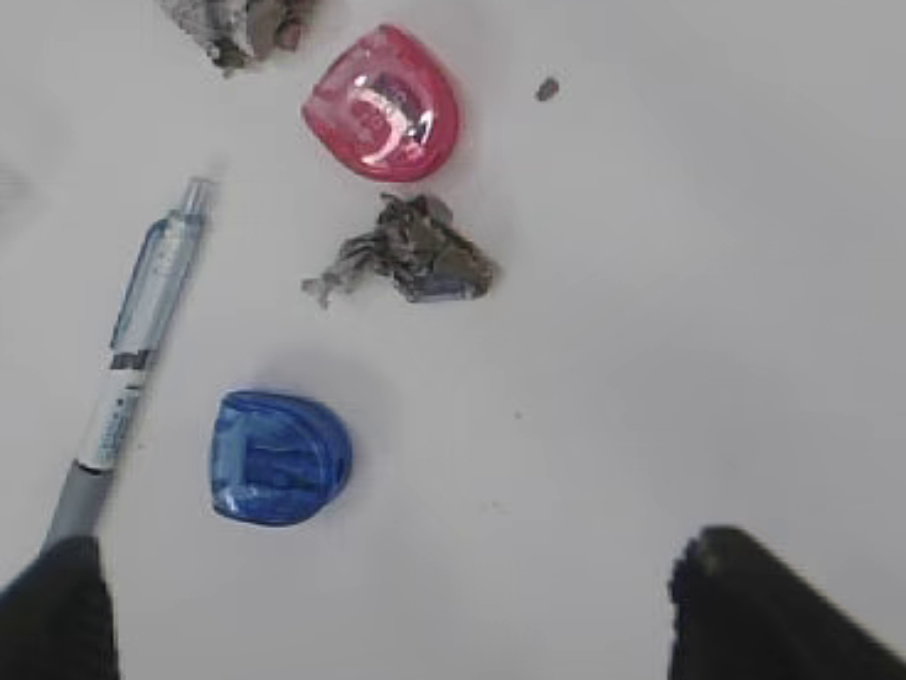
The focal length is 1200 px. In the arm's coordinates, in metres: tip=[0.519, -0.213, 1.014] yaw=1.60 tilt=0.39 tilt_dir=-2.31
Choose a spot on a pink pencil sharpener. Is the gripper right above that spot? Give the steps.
Pink pencil sharpener: at (385, 107)
Going straight down, the gripper lands at: (601, 280)
Gap right in the image ≈ -0.059 m
Gap up in the image ≈ 0.048 m
Image right, in the arm's axes = (cos(yaw), sin(yaw)) = (cos(1.60), sin(1.60)) = (-0.029, 1.000)
Image up, in the arm's axes = (-sin(yaw), cos(yaw)) = (-1.000, -0.029)
Move = gap right × image right + gap up × image up = -0.059 × (-0.029, 1.000) + 0.048 × (-1.000, -0.029) = (-0.046, -0.060) m
Target = tip + move = (0.519, -0.213) + (-0.046, -0.060) = (0.473, -0.273) m
Length of the move = √((-0.046)² + (-0.060)²) = 0.076 m
Lined up (within 0.02 m)? 0.076 ≥ 0.02, so no
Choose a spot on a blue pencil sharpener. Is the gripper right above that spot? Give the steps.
Blue pencil sharpener: at (281, 447)
Going straight down, the gripper lands at: (601, 280)
Gap right in the image ≈ -0.088 m
Gap up in the image ≈ -0.049 m
Image right, in the arm's axes = (cos(yaw), sin(yaw)) = (cos(1.60), sin(1.60)) = (-0.029, 1.000)
Image up, in the arm's axes = (-sin(yaw), cos(yaw)) = (-1.000, -0.029)
Move = gap right × image right + gap up × image up = -0.088 × (-0.029, 1.000) + (-0.049) × (-1.000, -0.029) = (0.052, -0.087) m
Target = tip + move = (0.519, -0.213) + (0.052, -0.087) = (0.571, -0.300) m
Length of the move = √(0.052² + (-0.087)²) = 0.101 m
Lined up (within 0.02 m)? 0.101 ≥ 0.02, so no
